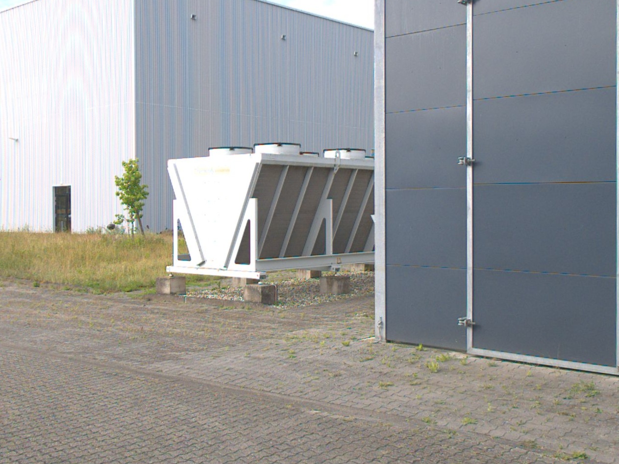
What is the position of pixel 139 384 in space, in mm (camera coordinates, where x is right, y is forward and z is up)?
(-1634, 7556, -1400)

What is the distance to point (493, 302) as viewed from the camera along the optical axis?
314 inches

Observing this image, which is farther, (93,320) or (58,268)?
(58,268)

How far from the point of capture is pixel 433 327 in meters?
8.58

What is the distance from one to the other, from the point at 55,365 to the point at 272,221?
239 inches

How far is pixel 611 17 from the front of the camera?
7.11m

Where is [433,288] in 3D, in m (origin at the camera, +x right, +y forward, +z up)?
(1.33, 8.60, -0.58)

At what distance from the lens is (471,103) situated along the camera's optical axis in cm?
803

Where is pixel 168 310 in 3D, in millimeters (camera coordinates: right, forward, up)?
(-2379, 13253, -1260)

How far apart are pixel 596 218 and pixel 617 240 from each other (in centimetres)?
26

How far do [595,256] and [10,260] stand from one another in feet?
54.0

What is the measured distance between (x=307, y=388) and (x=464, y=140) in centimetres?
299

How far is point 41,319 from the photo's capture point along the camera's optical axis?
41.2ft

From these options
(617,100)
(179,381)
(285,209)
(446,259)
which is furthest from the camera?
(285,209)

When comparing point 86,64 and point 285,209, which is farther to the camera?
point 86,64

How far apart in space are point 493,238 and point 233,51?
42831mm

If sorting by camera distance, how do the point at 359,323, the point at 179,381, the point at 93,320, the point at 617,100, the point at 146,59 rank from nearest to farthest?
the point at 617,100 < the point at 179,381 < the point at 359,323 < the point at 93,320 < the point at 146,59

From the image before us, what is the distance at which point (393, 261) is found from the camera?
8786 millimetres

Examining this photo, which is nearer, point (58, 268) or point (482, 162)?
point (482, 162)

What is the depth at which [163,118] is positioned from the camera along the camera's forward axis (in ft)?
147

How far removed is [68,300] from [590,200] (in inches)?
424

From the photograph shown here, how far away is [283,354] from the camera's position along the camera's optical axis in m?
8.72

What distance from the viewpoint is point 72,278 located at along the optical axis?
58.7 feet
